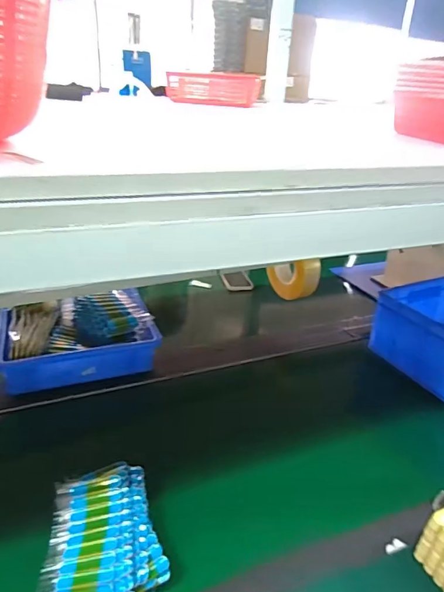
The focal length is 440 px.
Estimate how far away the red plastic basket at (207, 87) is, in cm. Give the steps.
Endpoints: (165, 87), (260, 91)
Physical size ~ 22.3 cm
Size in the image = sqrt((260 - 165)**2 + (91 - 87)**2) = 95 px
Distance = focal length * physical size / size in the image = 440 * 22.3 / 95 = 103.3 cm
